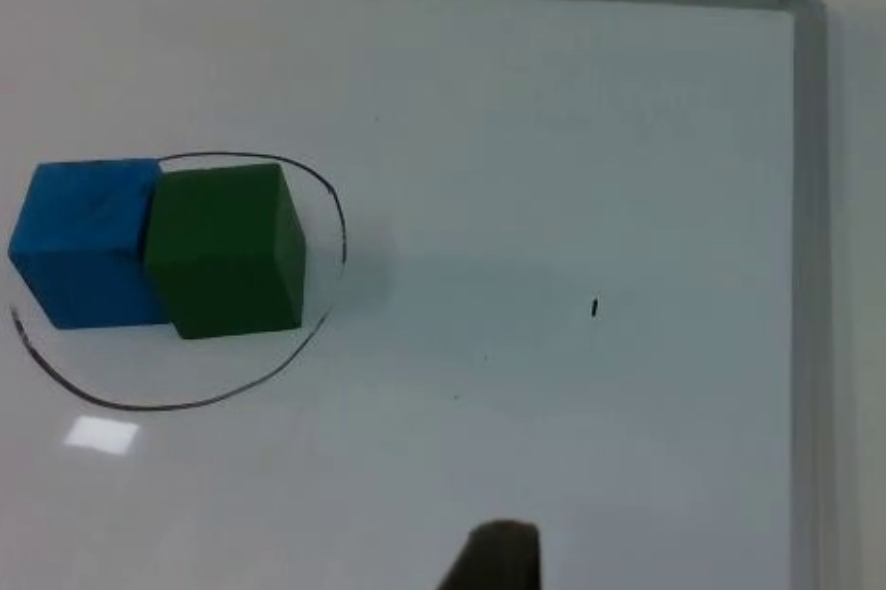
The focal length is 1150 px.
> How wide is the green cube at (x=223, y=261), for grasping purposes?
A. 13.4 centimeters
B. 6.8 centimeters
B
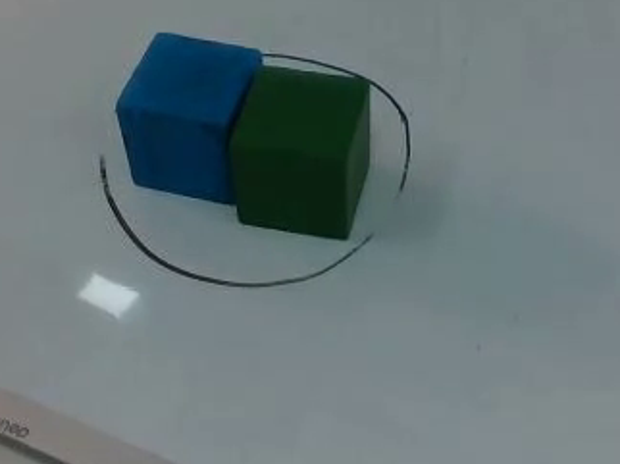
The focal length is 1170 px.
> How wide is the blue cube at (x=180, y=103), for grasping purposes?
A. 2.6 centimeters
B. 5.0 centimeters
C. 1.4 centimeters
B
